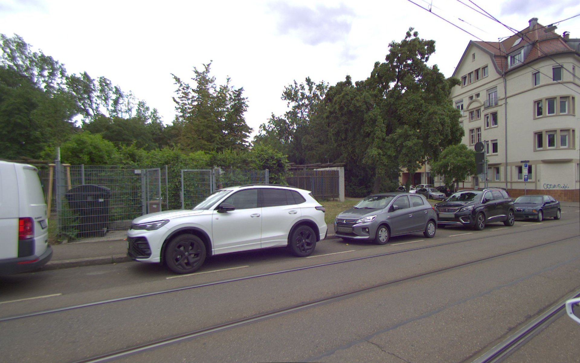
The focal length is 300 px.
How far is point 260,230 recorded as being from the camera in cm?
636

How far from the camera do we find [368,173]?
3042cm

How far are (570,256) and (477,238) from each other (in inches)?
81.9

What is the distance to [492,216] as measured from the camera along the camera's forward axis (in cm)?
1261

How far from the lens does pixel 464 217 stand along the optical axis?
1167 centimetres

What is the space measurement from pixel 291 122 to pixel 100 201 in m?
53.9

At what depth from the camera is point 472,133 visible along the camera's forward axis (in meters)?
41.0

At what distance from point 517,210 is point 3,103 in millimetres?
58413

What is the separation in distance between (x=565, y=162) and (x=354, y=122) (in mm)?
28650

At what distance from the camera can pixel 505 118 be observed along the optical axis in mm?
35193

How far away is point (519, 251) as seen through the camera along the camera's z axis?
679cm

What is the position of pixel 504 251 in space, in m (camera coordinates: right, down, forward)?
(4.79, 1.47, 6.71)

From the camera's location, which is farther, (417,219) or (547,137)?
(547,137)

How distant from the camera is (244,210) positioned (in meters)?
6.17

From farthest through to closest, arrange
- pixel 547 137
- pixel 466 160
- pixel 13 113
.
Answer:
pixel 13 113, pixel 547 137, pixel 466 160

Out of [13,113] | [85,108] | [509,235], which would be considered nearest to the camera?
[509,235]

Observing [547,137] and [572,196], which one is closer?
[572,196]

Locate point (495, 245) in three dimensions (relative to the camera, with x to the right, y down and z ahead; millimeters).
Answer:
(5066, 1481, 7405)

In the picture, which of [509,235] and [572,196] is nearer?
[509,235]

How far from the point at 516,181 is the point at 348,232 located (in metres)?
35.5

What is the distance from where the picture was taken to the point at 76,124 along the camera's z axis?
37.8ft

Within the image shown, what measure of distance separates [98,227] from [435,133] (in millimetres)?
13598

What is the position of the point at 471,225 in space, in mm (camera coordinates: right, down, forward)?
(7247, 1613, 12056)
